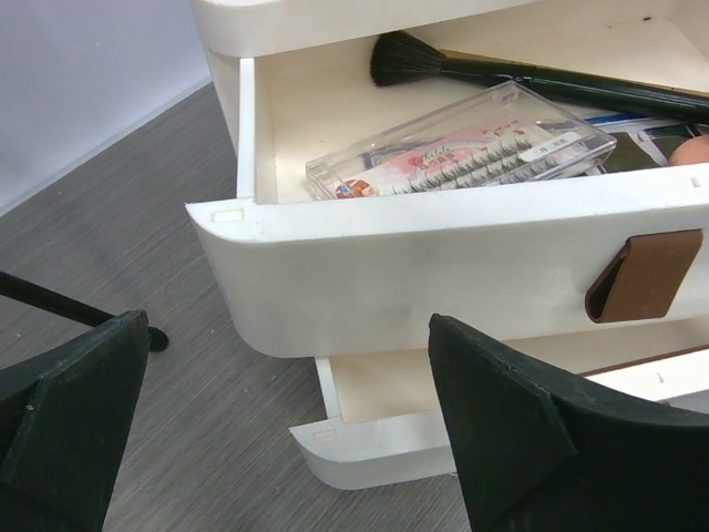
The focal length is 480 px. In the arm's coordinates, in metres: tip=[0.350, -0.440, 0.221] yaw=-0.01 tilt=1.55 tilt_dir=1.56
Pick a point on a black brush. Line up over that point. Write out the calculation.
Black brush: at (408, 61)
Spot straight below the gripper: (287, 326)
Offset right in the picture ≈ 0.058 m
Offset up in the picture ≈ 0.144 m
Picture right, in the arm's axes = (cos(yaw), sin(yaw)) = (cos(-0.01), sin(-0.01)) = (1.000, -0.010)
Picture up, in the arm's axes = (-sin(yaw), cos(yaw)) = (0.010, 1.000)
Move = offset right × picture right + offset up × picture up = 0.058 × (1.000, -0.010) + 0.144 × (0.010, 1.000) = (0.059, 0.143) m
Target = tip + move = (0.350, -0.440) + (0.059, 0.143) = (0.409, -0.297) m
Distance to move = √(0.059² + 0.143²) = 0.155 m
Lined up before the move (within 0.02 m)? 0.155 ≥ 0.02, so no
